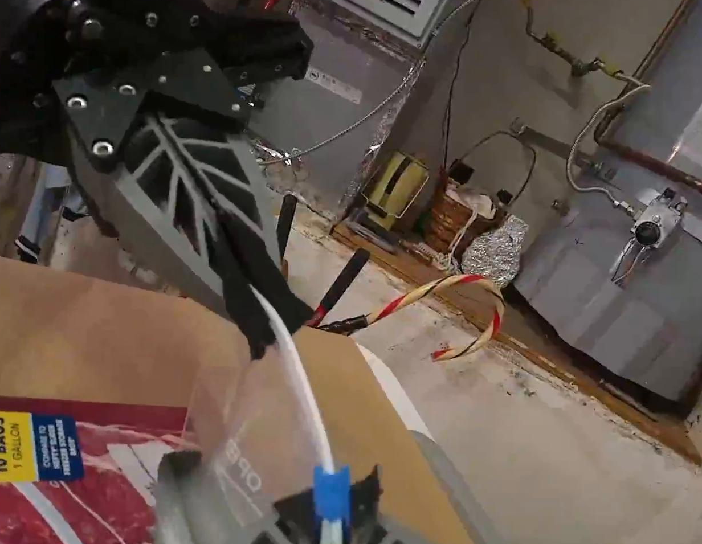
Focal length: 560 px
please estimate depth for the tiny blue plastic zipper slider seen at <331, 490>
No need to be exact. 0.1 meters from the camera.
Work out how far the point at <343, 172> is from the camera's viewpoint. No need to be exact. Roughly 1.5 meters.
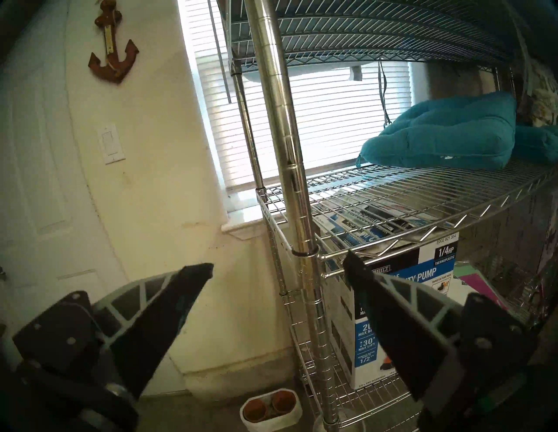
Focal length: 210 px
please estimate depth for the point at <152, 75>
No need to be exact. 0.6 meters from the camera.
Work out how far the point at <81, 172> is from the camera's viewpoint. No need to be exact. Roughly 0.6 meters.
